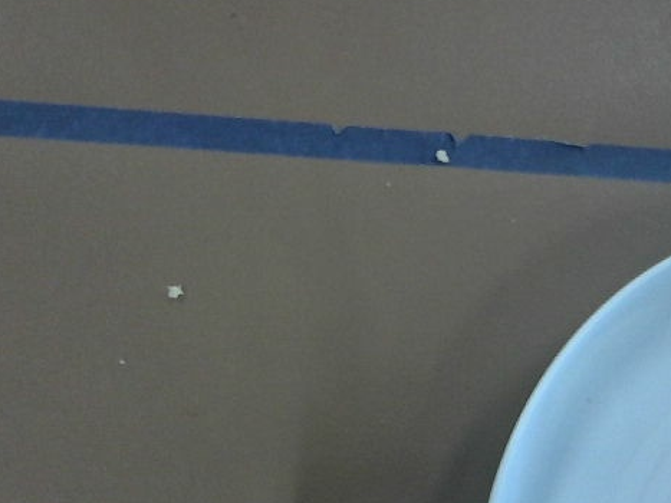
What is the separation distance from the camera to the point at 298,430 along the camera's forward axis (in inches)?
6.48

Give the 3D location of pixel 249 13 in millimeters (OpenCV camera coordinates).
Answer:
(-23, -64, 185)

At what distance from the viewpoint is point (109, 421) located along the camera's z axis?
0.164 metres

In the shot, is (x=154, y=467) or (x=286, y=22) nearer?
(x=154, y=467)

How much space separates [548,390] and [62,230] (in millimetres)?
125

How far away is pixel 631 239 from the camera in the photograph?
17.5cm

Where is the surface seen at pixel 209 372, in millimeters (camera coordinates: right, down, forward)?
(-31, 30, 167)

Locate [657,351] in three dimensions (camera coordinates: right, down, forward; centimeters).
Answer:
(8.1, 2.5, 16.3)

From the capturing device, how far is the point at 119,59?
18.1 cm

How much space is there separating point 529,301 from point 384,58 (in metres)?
0.076

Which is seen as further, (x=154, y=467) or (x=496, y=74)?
(x=496, y=74)

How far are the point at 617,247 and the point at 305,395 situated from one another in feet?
0.299

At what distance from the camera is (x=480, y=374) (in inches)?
6.61

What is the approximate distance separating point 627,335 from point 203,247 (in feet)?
0.354

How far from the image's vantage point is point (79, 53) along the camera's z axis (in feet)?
0.595

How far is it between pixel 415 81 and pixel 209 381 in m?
0.096

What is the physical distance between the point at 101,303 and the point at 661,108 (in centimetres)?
15.9

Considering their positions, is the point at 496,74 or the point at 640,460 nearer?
the point at 640,460

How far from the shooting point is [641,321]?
0.523 feet

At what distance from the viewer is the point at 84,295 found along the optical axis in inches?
6.68

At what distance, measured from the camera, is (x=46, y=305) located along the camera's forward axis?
0.169m
